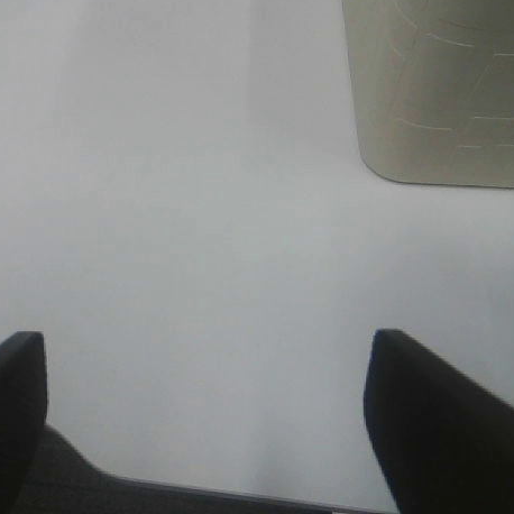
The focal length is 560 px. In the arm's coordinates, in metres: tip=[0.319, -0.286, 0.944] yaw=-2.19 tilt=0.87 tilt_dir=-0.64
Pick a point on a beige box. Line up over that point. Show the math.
Beige box: at (459, 75)
Spot straight below the gripper: (187, 475)
Gap right in the image: about 0.157 m
Gap up in the image: about 0.207 m
Image right, in the arm's axes = (cos(yaw), sin(yaw)) = (cos(-2.19), sin(-2.19)) = (-0.580, -0.814)
Image up, in the arm's axes = (-sin(yaw), cos(yaw)) = (0.814, -0.580)
Move = gap right * image right + gap up * image up = 0.157 * (-0.580, -0.814) + 0.207 * (0.814, -0.580) = (0.077, -0.248) m
Goal = tip + move = (0.319, -0.286) + (0.077, -0.248) = (0.396, -0.534) m
Length of the move = sqrt(0.077^2 + (-0.248)^2) = 0.260 m
Lined up before moving (within 0.02 m)? 0.260 >= 0.02, so no
